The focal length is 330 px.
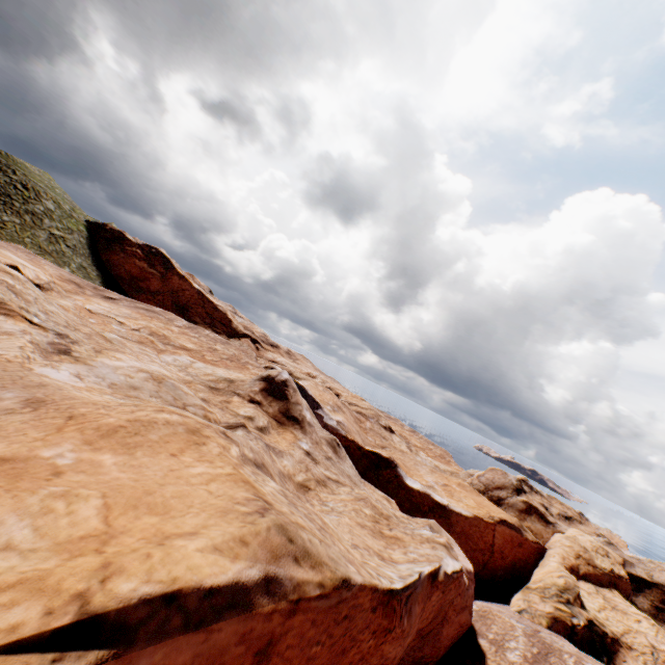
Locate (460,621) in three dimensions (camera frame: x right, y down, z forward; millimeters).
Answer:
(6145, 13857, 15922)

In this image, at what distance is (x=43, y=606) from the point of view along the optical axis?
3.98m

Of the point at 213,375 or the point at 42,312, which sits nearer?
the point at 42,312

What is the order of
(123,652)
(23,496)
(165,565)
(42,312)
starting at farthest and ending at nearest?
1. (42,312)
2. (23,496)
3. (165,565)
4. (123,652)

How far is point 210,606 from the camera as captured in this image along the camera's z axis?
4.71 m

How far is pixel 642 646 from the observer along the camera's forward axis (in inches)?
870

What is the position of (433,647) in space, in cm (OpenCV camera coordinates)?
(458, 1426, 1504)

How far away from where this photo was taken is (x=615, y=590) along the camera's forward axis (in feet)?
90.1

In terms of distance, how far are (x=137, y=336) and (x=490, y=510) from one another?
33294mm

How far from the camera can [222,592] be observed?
4.91 metres

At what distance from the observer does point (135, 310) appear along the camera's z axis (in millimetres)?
30422

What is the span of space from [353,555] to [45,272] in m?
30.4

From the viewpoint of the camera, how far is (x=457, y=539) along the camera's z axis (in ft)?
88.3

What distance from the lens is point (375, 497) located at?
21.4 m

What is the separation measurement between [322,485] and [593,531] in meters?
57.4

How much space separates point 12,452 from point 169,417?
3724 millimetres

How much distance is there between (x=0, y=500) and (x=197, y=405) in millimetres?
9873

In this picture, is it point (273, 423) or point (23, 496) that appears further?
point (273, 423)

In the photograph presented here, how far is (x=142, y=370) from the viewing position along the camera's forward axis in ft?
48.9

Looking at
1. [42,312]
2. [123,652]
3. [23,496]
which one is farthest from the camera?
[42,312]

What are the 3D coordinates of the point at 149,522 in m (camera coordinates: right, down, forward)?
(-3.20, 3.31, 5.80)

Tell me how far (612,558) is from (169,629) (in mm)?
42233

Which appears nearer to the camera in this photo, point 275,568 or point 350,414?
point 275,568
